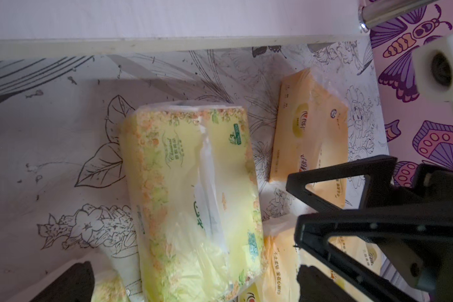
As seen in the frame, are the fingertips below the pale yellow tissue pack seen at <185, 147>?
Yes.
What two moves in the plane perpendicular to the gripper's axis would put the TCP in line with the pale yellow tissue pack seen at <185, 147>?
Move the gripper 0.7 centimeters left and 3.2 centimeters up.
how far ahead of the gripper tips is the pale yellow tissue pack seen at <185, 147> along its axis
That'd be 5.5 centimeters.
